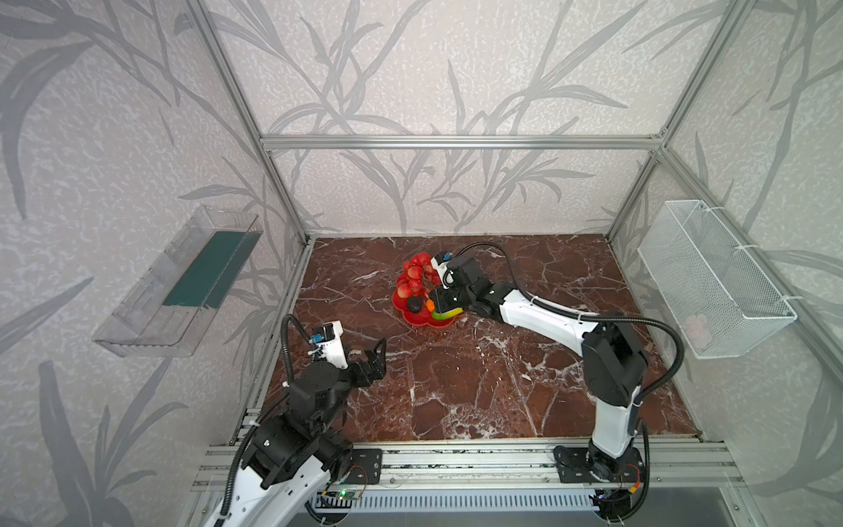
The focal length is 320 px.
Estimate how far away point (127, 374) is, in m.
0.59
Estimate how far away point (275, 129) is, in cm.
94.4
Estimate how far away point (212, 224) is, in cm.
79.6
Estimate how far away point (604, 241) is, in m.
1.24
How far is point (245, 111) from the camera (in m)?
0.87
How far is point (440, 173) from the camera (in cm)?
107.6
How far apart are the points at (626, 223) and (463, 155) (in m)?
0.66
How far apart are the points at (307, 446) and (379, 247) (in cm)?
78.9
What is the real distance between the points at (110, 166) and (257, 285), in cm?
49.7
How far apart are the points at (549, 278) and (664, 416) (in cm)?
49.2
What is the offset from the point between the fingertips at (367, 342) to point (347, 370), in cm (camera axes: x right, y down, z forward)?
-1.3, 2.7, -10.4
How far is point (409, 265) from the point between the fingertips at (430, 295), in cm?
11.6
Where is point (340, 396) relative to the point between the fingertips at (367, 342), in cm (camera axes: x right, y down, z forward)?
-1.5, 6.2, -13.9
